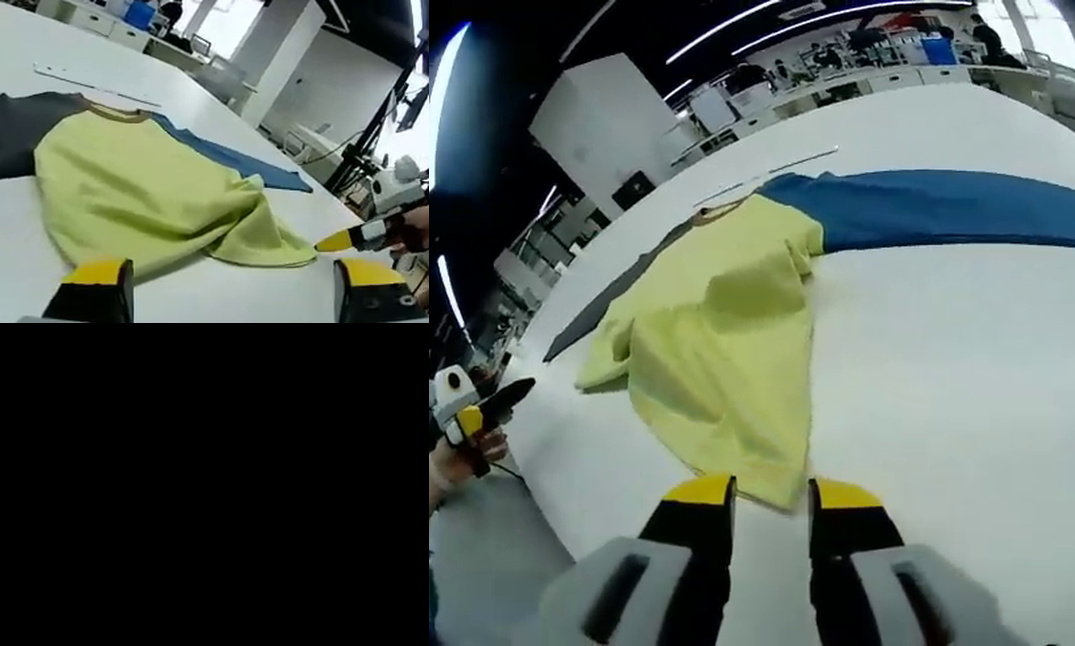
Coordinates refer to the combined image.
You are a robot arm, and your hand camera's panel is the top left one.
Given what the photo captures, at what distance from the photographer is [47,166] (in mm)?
227

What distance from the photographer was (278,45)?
4125 millimetres

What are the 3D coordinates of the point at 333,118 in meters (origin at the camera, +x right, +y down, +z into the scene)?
(2.162, -0.760, 4.652)

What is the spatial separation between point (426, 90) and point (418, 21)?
1.837 meters

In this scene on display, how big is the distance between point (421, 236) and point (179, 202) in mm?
360

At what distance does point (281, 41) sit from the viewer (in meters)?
4.106

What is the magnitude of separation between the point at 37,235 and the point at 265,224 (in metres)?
0.239

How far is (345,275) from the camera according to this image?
92mm

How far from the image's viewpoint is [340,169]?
100.6cm

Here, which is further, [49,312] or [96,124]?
[96,124]

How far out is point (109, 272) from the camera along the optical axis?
0.096 meters

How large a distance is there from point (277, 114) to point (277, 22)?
1778mm

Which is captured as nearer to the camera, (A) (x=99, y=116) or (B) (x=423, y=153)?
(A) (x=99, y=116)

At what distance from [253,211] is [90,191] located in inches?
7.04

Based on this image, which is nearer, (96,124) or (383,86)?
(96,124)

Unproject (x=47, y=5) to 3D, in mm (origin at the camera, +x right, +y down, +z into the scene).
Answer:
(-2756, -2435, 3348)

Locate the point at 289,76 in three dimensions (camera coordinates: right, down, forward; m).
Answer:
(1.326, -1.503, 4.640)

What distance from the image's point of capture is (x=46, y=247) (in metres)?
0.167

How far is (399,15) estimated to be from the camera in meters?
2.827

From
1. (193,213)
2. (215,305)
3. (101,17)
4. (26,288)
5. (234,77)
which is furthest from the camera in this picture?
(234,77)

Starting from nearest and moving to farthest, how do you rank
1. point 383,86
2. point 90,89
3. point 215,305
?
point 215,305 → point 90,89 → point 383,86

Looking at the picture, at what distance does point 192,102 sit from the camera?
0.797 meters

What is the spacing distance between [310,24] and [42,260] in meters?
5.001
